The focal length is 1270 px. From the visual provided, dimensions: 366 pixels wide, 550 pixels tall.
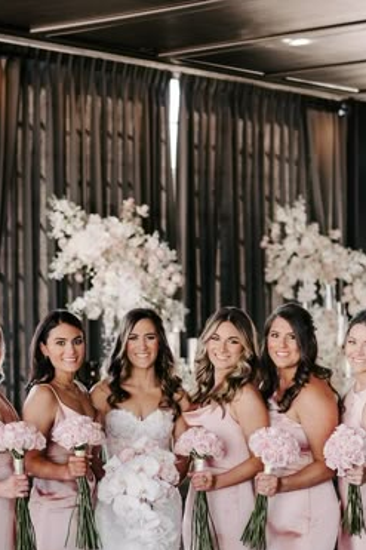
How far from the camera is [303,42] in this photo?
29.7ft

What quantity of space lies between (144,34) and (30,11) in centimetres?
103

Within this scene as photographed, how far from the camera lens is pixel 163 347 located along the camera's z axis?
16.4ft

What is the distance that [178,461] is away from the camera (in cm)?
504

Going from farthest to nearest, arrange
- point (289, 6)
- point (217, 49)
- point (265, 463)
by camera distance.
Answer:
point (217, 49), point (289, 6), point (265, 463)

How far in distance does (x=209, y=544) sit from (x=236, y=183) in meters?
6.62

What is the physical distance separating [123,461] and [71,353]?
18.3 inches

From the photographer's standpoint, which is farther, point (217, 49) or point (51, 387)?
point (217, 49)

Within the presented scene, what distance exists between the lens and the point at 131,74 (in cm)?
1030

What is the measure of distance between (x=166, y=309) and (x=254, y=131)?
3540 mm

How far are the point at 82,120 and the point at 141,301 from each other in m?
2.23

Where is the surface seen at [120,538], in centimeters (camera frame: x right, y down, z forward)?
(-24, 101, 481)

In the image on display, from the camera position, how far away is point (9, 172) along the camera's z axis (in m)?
9.31

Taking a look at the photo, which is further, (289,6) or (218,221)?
(218,221)

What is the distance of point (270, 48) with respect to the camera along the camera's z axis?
9313 millimetres

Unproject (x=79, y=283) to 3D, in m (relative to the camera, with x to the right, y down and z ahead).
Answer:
(-0.79, 0.07, 9.70)

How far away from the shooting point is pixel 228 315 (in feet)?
16.4

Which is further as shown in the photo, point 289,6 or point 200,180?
point 200,180

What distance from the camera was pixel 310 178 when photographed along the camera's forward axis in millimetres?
11977

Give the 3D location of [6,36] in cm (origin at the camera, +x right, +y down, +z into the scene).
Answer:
(-123, -165, 891)

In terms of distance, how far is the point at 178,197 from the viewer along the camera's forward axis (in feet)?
35.0

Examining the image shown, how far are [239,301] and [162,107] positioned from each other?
72.3 inches

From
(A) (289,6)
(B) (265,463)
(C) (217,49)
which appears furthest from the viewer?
(C) (217,49)
